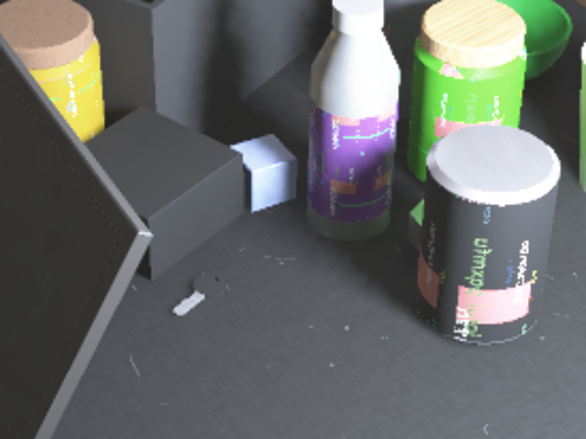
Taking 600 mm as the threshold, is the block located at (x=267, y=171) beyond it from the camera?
yes
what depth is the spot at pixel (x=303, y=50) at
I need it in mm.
about 1203 mm
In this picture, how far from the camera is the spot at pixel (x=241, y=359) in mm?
about 939 mm
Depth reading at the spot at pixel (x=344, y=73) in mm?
about 959 mm
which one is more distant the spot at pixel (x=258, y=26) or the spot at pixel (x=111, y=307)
the spot at pixel (x=258, y=26)
